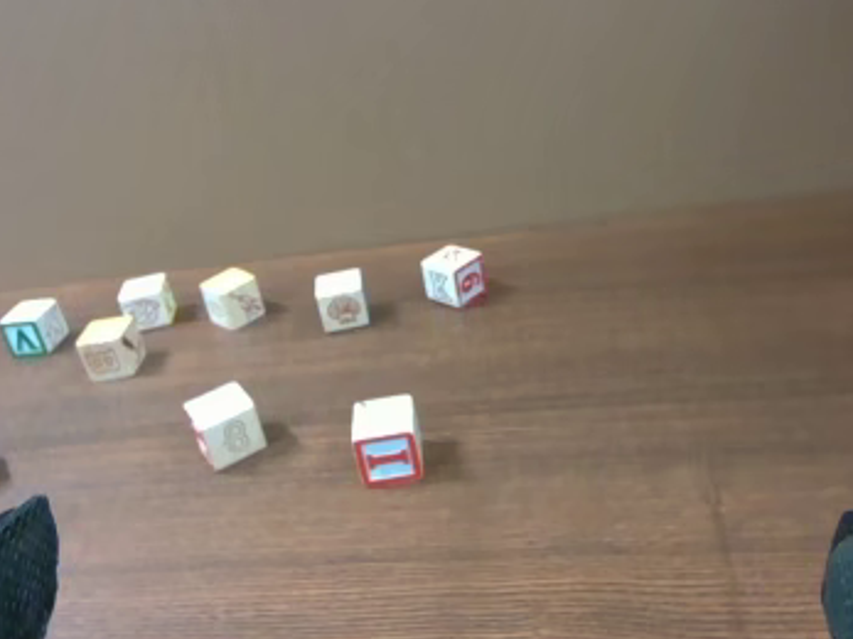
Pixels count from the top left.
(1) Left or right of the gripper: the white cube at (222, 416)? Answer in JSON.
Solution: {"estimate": "left"}
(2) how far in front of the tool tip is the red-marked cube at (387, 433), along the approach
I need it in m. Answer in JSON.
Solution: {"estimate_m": 0.234}
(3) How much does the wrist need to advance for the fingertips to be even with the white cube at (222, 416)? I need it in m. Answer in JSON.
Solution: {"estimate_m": 0.265}
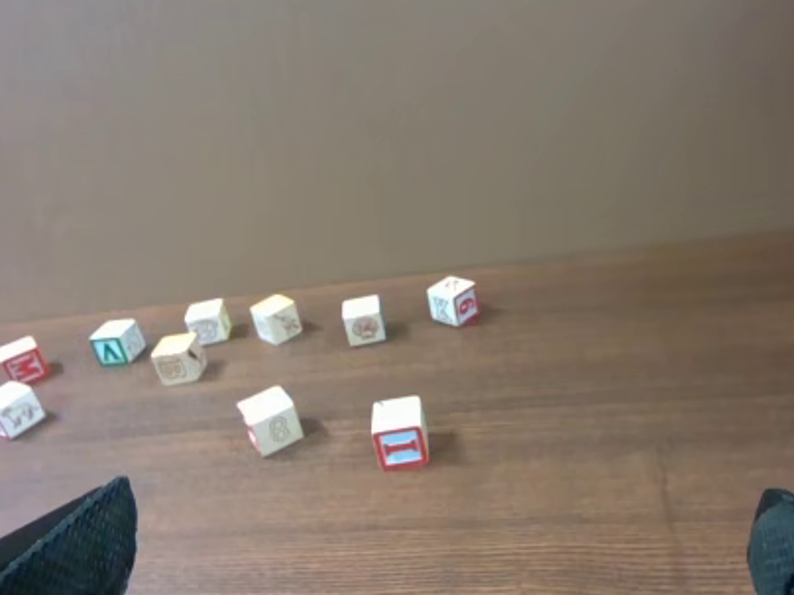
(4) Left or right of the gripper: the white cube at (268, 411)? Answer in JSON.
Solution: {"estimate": "left"}
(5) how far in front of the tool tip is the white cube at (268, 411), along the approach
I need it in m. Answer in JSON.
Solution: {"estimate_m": 0.266}
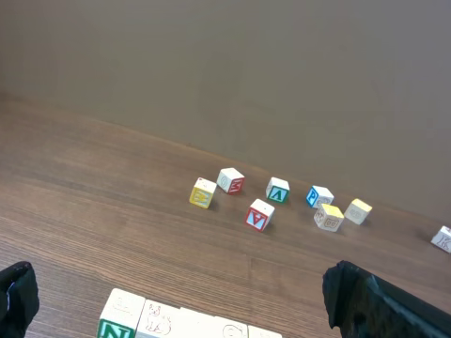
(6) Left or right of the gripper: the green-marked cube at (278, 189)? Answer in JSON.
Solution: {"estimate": "right"}
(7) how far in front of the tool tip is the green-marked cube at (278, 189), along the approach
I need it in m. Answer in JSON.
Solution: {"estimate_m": 0.376}
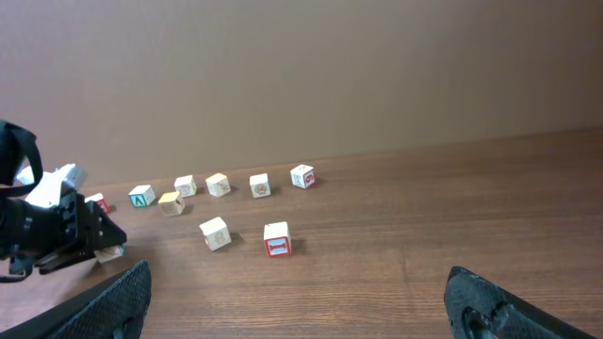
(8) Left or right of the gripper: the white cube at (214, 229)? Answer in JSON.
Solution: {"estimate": "left"}
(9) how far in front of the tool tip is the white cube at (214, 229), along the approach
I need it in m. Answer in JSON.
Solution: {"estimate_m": 0.267}
